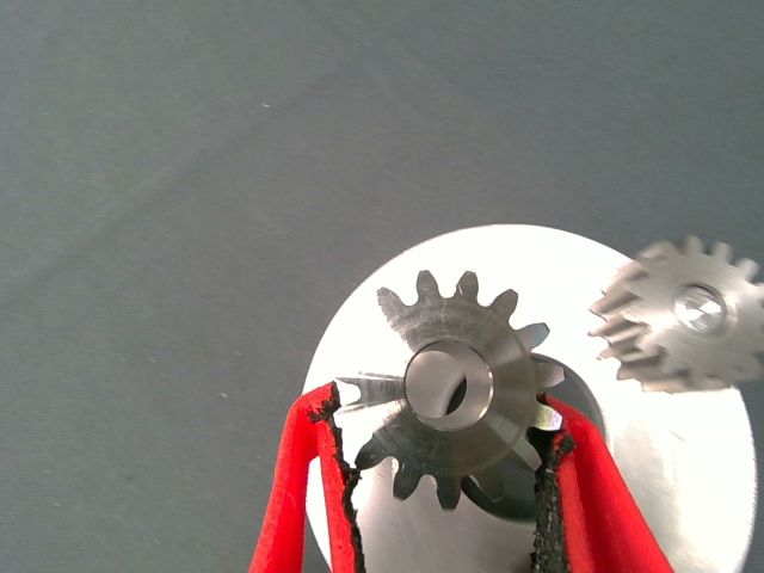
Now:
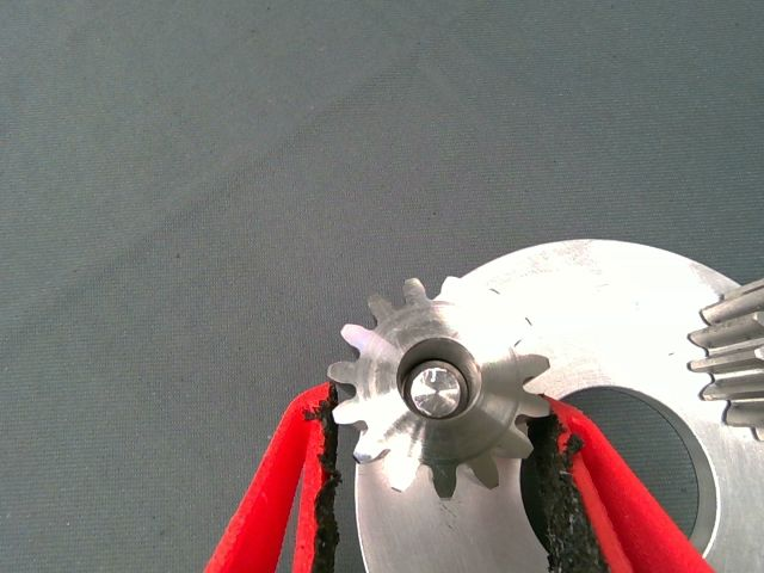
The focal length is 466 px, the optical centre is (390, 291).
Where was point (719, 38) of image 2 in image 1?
[630, 44]
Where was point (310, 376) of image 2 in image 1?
[262, 342]
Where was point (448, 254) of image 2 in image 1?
[384, 236]
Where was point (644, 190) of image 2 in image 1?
[558, 178]
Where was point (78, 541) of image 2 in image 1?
[59, 485]
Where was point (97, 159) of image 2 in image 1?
[71, 152]
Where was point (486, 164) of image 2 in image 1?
[420, 155]
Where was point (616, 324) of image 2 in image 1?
[526, 294]
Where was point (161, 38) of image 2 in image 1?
[129, 42]
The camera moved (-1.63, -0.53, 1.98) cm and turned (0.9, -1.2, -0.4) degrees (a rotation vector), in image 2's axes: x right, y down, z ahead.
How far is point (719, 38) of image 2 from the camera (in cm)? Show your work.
Match in image 1: (630, 44)
Lens distortion: small
Without the rotation = (630, 44) rotated by (-0.9, 1.2, 0.4) degrees = (642, 52)
Shift in x = 642 - 719 = -77 px
Pixels from centre = 642 - 390 = 252 px
Depth = (focal length * move right - pixels from centre * move ahead) / shift = (466 * (-1.63) - 252 * 1.98) / (-77) = (-759.58 - 498.96) / (-77) = -1258.54 / (-77) = 16.3 cm
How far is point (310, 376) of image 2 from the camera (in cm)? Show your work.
Match in image 1: (262, 342)
Lens distortion: small
Without the rotation = (262, 342) rotated by (-0.9, 1.2, 0.4) degrees = (272, 348)
Shift in x = 272 - 310 = -38 px
Pixels from centre = 272 - 390 = -118 px
Depth = (focal length * move right - pixels from centre * move ahead) / shift = (466 * (-1.63) - (-118) * 1.98) / (-38) = (-759.58 - (-233.64)) / (-38) = -525.94 / (-38) = 13.8 cm
